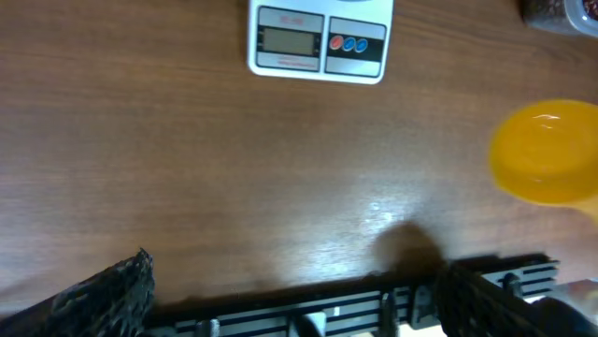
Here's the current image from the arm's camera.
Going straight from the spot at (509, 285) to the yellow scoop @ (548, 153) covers 0.355 meters.
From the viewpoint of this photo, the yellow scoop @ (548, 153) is 0.196 meters away.
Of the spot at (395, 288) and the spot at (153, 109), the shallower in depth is the spot at (153, 109).
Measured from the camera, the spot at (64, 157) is 0.276 meters away.
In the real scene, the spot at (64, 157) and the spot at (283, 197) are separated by 0.215 meters, point to point.
